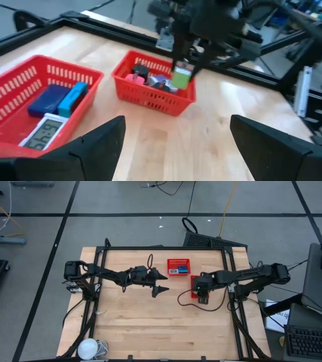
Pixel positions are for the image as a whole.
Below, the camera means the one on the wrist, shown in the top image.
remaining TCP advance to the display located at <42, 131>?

roughly 8.3 cm

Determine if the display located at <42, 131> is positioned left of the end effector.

yep

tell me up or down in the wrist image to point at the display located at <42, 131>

down

